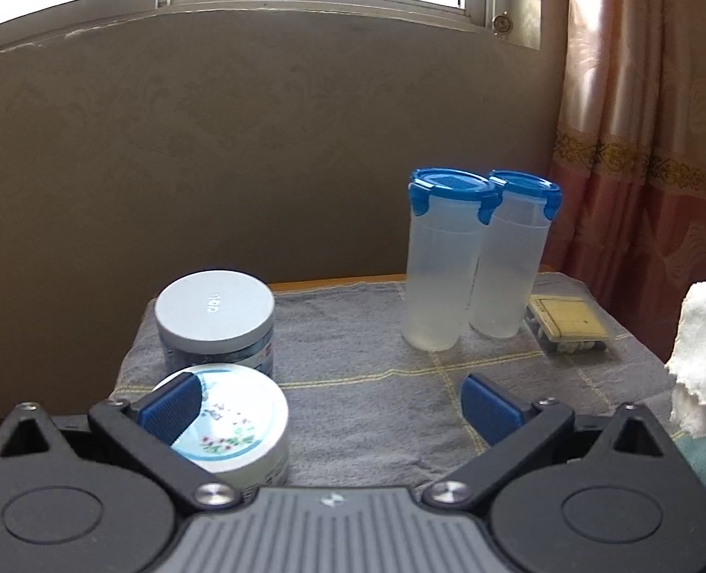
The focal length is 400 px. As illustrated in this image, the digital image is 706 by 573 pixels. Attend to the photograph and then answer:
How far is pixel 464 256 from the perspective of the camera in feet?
1.108

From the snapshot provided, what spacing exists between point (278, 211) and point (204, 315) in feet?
1.294

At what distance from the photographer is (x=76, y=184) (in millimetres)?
537

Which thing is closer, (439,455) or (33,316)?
(439,455)

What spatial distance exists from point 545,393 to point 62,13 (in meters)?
0.923

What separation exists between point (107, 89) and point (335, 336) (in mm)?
517

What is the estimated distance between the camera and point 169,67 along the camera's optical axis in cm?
50.1

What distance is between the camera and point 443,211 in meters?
0.313

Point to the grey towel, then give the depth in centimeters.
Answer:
[364,366], 36.5 centimeters

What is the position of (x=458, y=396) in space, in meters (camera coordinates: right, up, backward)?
(0.093, -0.096, -0.335)

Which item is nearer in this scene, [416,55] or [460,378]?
[460,378]

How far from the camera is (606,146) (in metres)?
0.584

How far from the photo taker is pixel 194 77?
1.705ft

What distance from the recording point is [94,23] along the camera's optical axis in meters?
0.479

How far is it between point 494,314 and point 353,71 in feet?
1.445

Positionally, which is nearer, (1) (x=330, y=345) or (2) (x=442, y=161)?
(1) (x=330, y=345)

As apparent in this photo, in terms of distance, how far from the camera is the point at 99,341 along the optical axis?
2.226 ft

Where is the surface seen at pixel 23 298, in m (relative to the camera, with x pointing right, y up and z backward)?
(-0.643, -0.027, -0.589)
